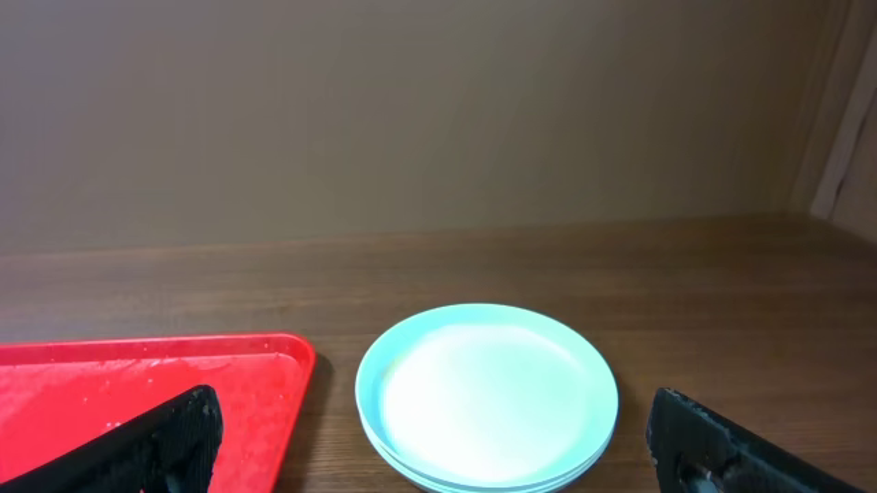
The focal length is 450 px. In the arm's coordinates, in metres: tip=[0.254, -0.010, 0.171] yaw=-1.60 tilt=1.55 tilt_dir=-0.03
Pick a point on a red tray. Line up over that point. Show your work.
Red tray: at (77, 385)
Where the gripper would land: below the image
Gap right in the image ≈ -0.310 m
Gap up in the image ≈ 0.211 m
Image right, in the arm's axes = (cos(yaw), sin(yaw)) = (cos(-1.60), sin(-1.60)) = (-0.029, -1.000)
Image up, in the arm's axes = (-sin(yaw), cos(yaw)) = (1.000, -0.029)
Move = gap right * image right + gap up * image up = -0.310 * (-0.029, -1.000) + 0.211 * (1.000, -0.029) = (0.220, 0.304) m
Goal = tip + move = (0.254, -0.010) + (0.220, 0.304) = (0.474, 0.294) m
Distance to move = sqrt(0.220^2 + 0.304^2) = 0.375 m
Lined up already (within 0.02 m)? 0.375 >= 0.02, so no
